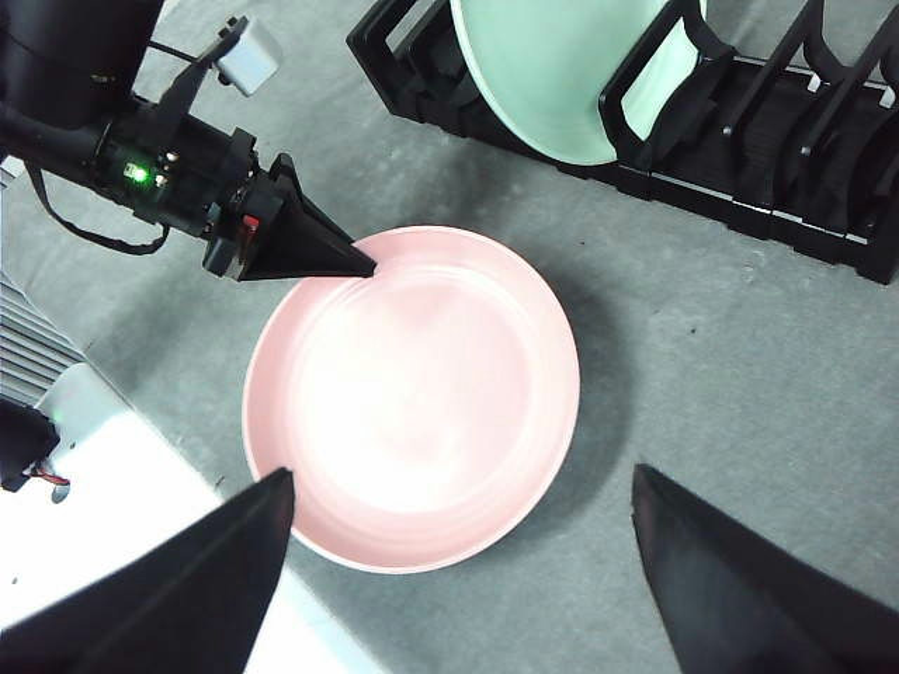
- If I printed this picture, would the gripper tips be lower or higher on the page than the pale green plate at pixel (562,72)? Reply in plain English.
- The gripper tips are lower in the picture.
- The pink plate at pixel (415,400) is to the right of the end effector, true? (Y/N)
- N.
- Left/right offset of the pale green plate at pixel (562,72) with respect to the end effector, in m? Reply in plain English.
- The arm's lateral step to align the jaws with the pale green plate at pixel (562,72) is 0.064 m to the right.
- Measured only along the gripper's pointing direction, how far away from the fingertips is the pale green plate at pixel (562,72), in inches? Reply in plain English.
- The fingertips would draw level with the pale green plate at pixel (562,72) after a forward move of 12.9 in.
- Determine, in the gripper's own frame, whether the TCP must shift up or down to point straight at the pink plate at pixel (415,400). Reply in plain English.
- For pointing at the pink plate at pixel (415,400), the required vertical shift in the gripper frame is down.
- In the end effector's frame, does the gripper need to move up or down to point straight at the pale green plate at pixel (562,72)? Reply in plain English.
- In the tool frame, the vertical direction toward the pale green plate at pixel (562,72) is up.
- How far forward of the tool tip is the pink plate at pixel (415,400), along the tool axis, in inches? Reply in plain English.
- Projected onto the approach axis, the distance from the fingertips to the pink plate at pixel (415,400) comes to 10.1 in.
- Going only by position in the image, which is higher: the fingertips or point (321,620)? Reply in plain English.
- In the image, the fingertips appear higher than point (321,620).
